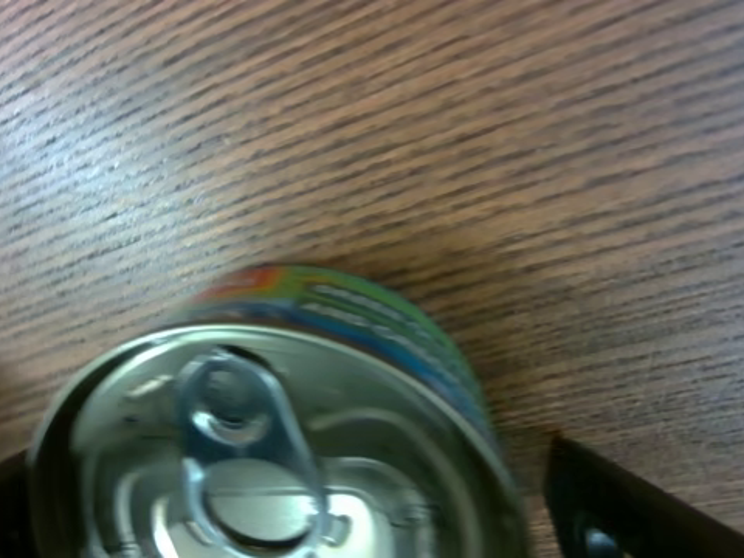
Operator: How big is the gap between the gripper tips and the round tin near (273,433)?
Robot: 2.8 centimeters.
